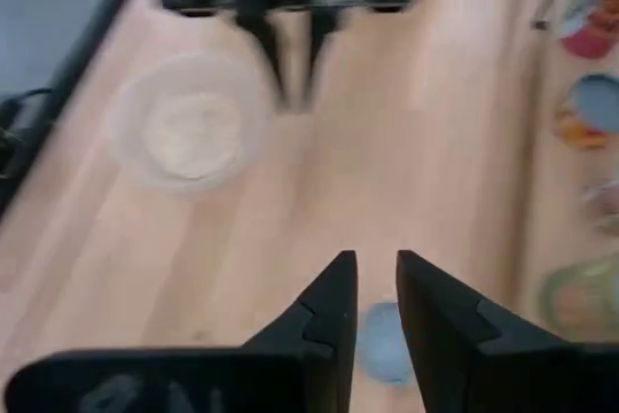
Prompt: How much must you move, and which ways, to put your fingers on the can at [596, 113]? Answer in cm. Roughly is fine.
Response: 22 centimeters right, 2 centimeters up and 25 centimeters forward.

